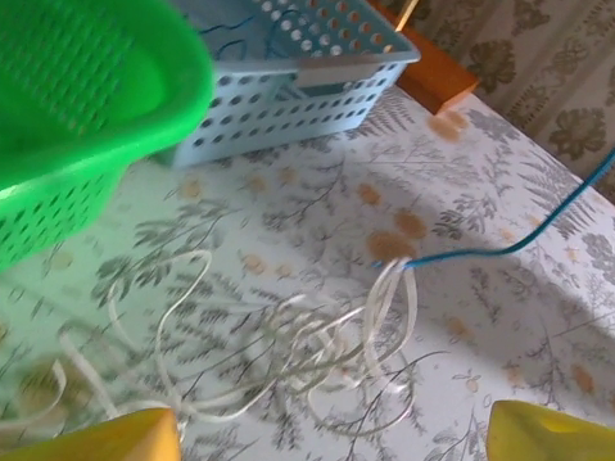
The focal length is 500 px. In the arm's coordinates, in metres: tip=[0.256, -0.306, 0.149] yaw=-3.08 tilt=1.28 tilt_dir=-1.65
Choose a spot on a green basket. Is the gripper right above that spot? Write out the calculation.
Green basket: at (55, 73)
Going straight down, the gripper lands: below the picture
Gap right in the picture ≈ -0.120 m
Gap up in the picture ≈ 0.211 m
Picture right, in the arm's axes = (cos(yaw), sin(yaw)) = (cos(-3.08), sin(-3.08)) = (-0.998, -0.062)
Picture up, in the arm's axes = (-sin(yaw), cos(yaw)) = (0.062, -0.998)
Move = gap right · picture right + gap up · picture up = -0.120 · (-0.998, -0.062) + 0.211 · (0.062, -0.998) = (0.133, -0.203) m
Target = tip + move = (0.256, -0.306) + (0.133, -0.203) = (0.389, -0.509) m
Length of the move = √(0.133² + (-0.203)²) = 0.243 m
Lined up (within 0.02 m)? 0.243 ≥ 0.02, so no
